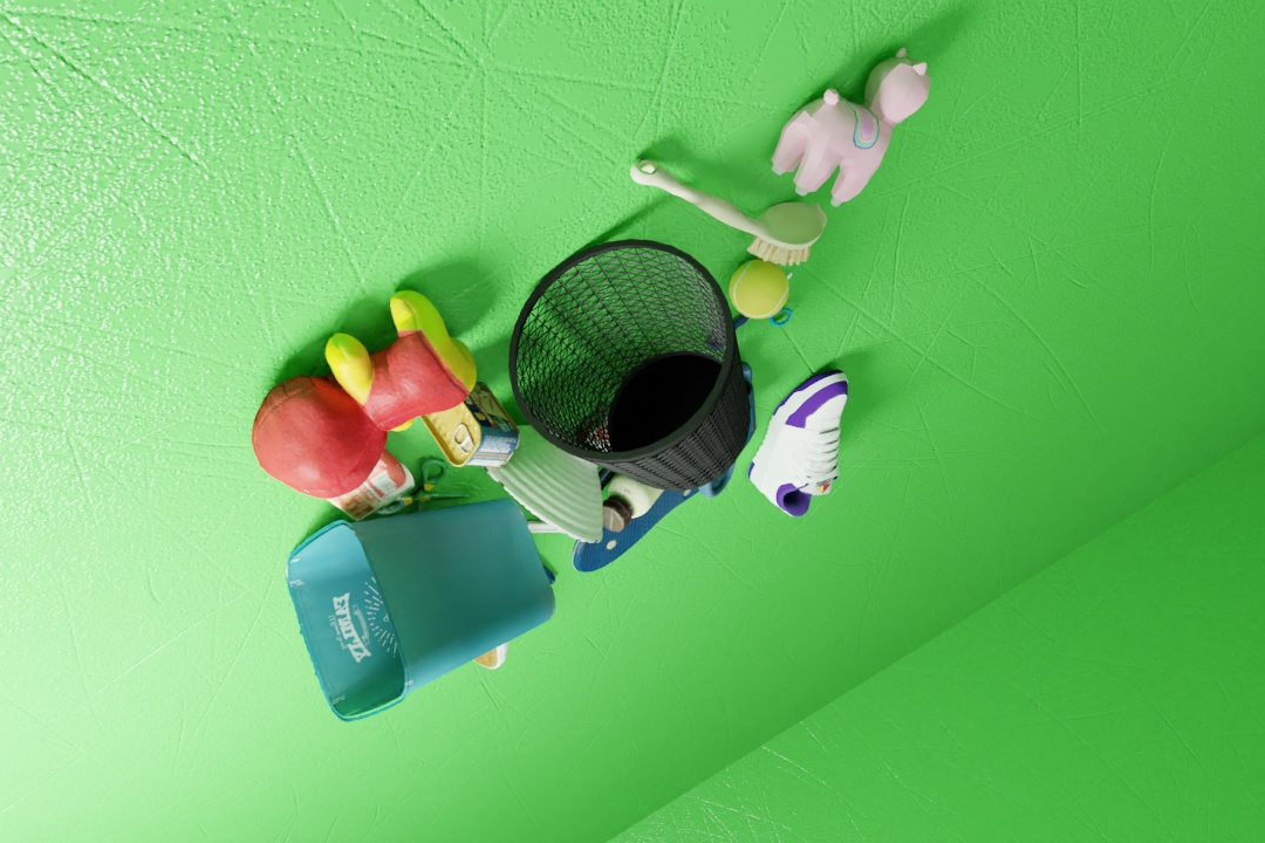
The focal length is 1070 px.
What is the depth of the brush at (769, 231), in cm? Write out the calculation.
Edge pixels: (631, 179), (824, 229)
True span across the view ≈ 19.8 cm
Span in the image = √((824 - 631)² + (229 - 179)²) = 199 px
Depth = focal length · true span / span in the image = 1070 · 19.8 / 199 = 106.5 cm
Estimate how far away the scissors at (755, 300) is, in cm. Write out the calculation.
Edge pixels: (759, 261), (759, 322)
True span across the view ≈ 7.2 cm
Span in the image = 322 - 261 = 61 px
Depth = focal length · true span / span in the image = 1070 · 7.2 / 61 = 126.3 cm
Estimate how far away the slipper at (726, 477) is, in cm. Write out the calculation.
Edge pixels: (750, 366), (705, 497)
True span across the view ≈ 17.7 cm
Span in the image = √((750 - 705)² + (497 - 366)²) = 139 px
Depth = focal length · true span / span in the image = 1070 · 17.7 / 139 = 136.3 cm
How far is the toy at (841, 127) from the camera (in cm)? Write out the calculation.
Edge pixels: (902, 48), (798, 194)
True span across the view ≈ 17.5 cm
Span in the image = √((902 - 798)² + (194 - 48)²) = 179 px
Depth = focal length · true span / span in the image = 1070 · 17.5 / 179 = 104.6 cm
